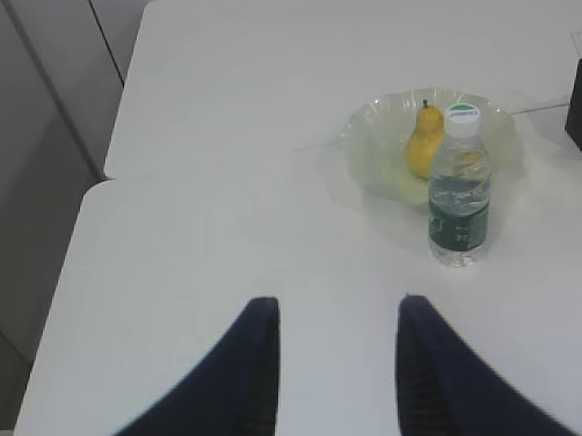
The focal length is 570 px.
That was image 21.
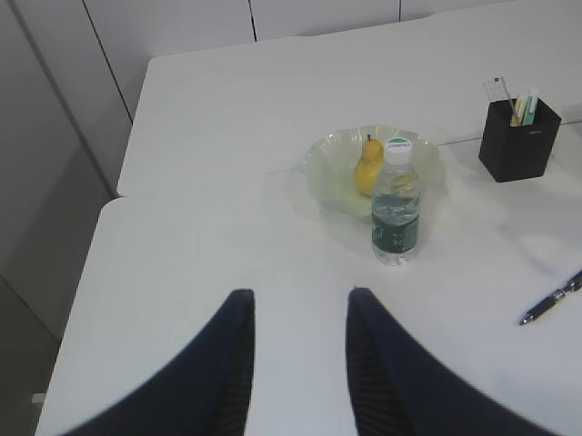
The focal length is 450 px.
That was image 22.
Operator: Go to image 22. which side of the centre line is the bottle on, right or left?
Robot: Right.
